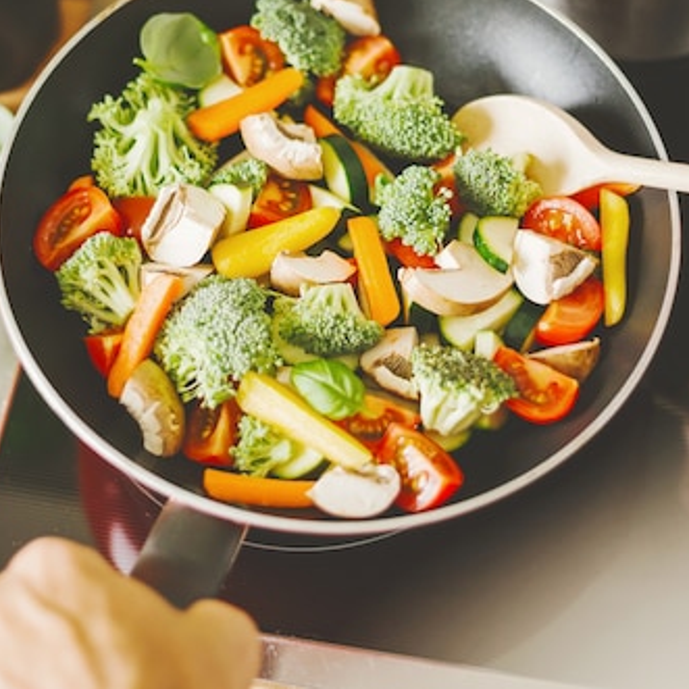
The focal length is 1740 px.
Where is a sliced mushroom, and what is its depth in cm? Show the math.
Location: (454, 282)
Opposite edges: (400, 284), (513, 279)
Span in pixels = sqrt((513 - 400)^2 + (284 - 279)^2) = 113 px
True span ≈ 4.6 cm
Distance from the camera = focal length * true span / span in pixels = 1740 * 4.6 / 113 = 70.8 cm
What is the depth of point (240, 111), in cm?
75.8
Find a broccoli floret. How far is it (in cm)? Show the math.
Location: (217, 338)
Opposite edges: (180, 394), (259, 284)
Span in pixels = sqrt((259 - 180)^2 + (394 - 284)^2) = 135 px
True span ≈ 5.3 cm
Distance from the camera = focal length * true span / span in pixels = 1740 * 5.3 / 135 = 68.3 cm
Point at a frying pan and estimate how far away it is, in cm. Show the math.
Location: (465, 69)
Opposite edges: (21, 363), (621, 75)
Span in pixels = sqrt((621 - 21)^2 + (363 - 75)^2) = 666 px
True span ≈ 28.2 cm
Distance from the camera = focal length * true span / span in pixels = 1740 * 28.2 / 666 = 73.7 cm
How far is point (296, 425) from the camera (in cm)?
67.5
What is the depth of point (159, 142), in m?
0.741
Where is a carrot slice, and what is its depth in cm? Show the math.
Location: (142, 329)
Opposite edges: (111, 394), (169, 273)
Span in pixels = sqrt((169 - 111)^2 + (394 - 273)^2) = 134 px
True span ≈ 5.4 cm
Distance from the camera = focal length * true span / span in pixels = 1740 * 5.4 / 134 = 70.1 cm
